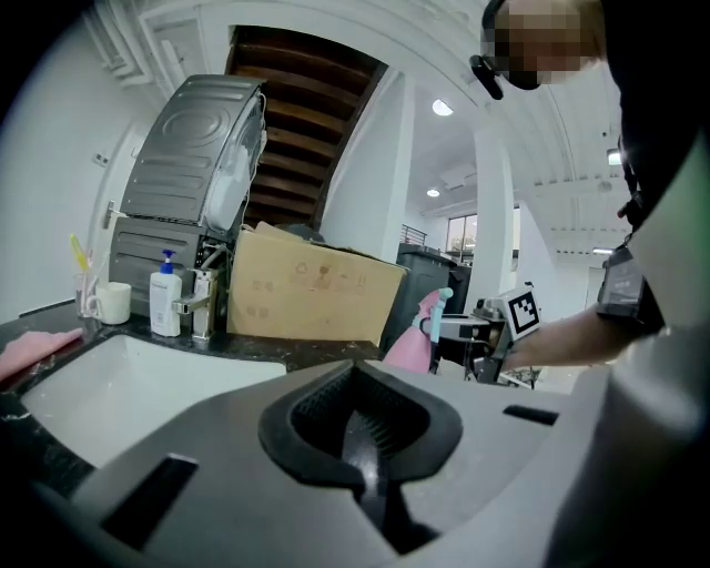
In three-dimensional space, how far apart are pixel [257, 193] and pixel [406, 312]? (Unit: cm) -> 210.3
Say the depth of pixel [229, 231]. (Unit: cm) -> 74.8
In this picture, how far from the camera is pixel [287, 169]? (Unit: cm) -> 150.3
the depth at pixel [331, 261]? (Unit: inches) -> 17.9
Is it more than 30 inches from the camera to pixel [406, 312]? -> yes
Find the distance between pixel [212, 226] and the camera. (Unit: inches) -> 23.0
